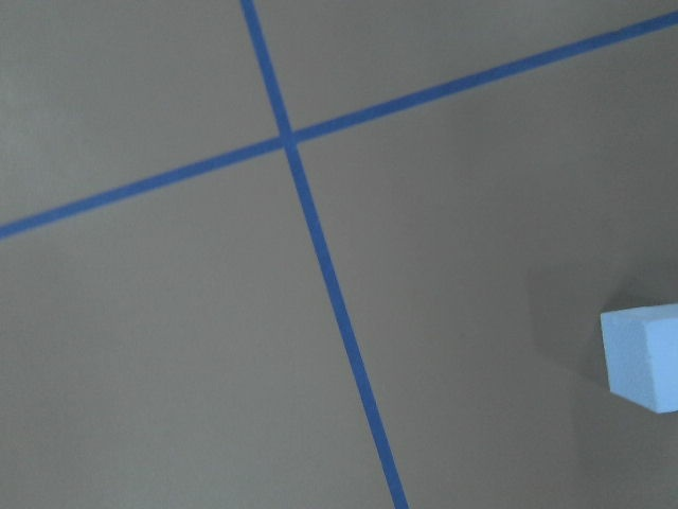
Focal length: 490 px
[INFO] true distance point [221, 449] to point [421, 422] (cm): 15
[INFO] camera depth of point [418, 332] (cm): 38
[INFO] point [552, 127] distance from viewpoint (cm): 38
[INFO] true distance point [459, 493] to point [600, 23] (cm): 38
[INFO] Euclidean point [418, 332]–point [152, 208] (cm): 23
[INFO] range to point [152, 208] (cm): 38
